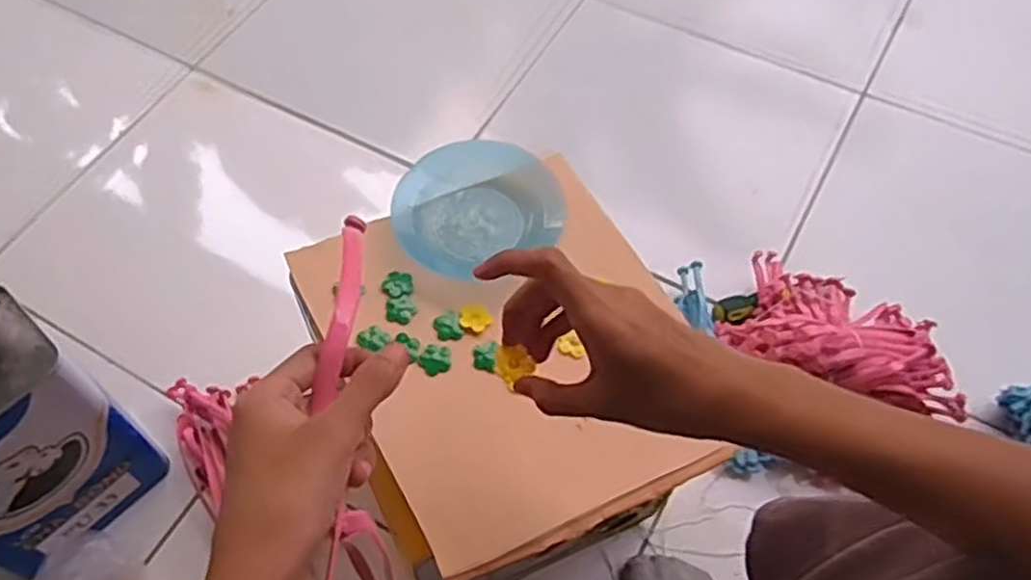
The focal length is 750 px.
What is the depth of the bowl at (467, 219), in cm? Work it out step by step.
Edges: (389, 210), (567, 210)
True size: about 13.7 cm
Apparent size = 567 - 389 = 178 px
Distance from the camera = focal length * true size / apparent size = 750 * 13.7 / 178 = 57.7 cm
